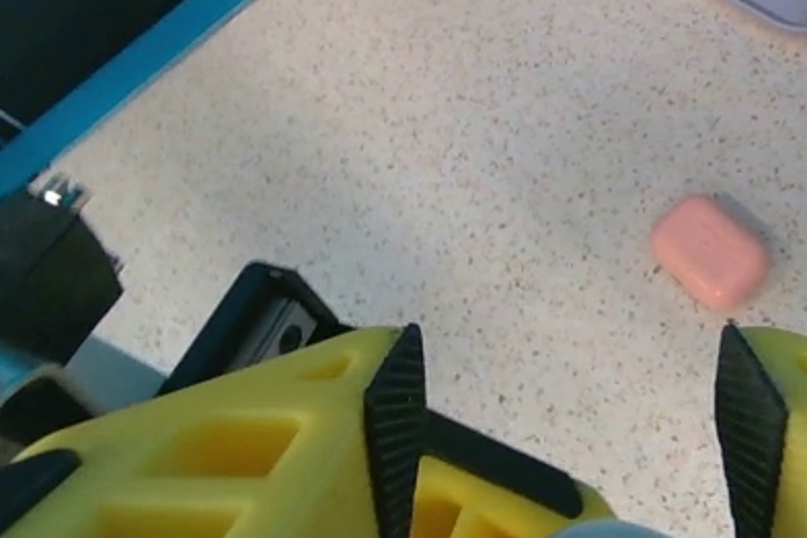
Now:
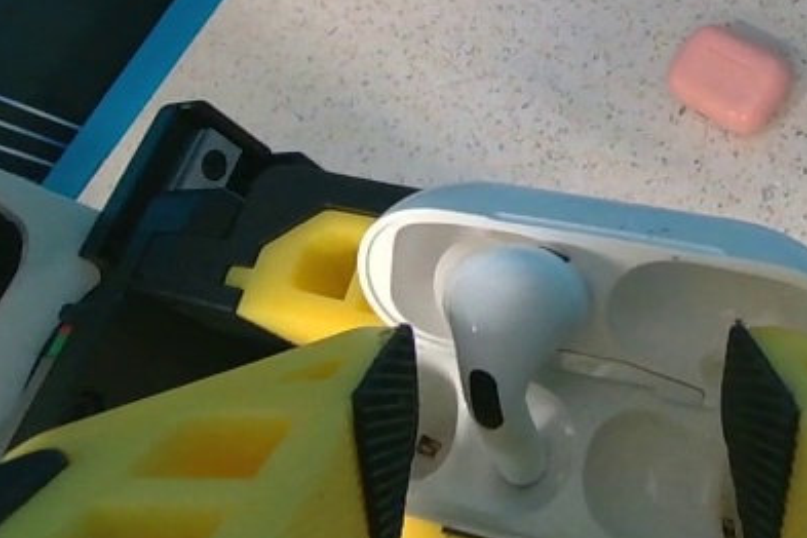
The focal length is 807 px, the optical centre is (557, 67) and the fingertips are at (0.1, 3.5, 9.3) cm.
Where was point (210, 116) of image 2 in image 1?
[295, 286]
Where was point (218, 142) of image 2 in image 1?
[299, 316]
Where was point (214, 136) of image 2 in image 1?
[296, 309]
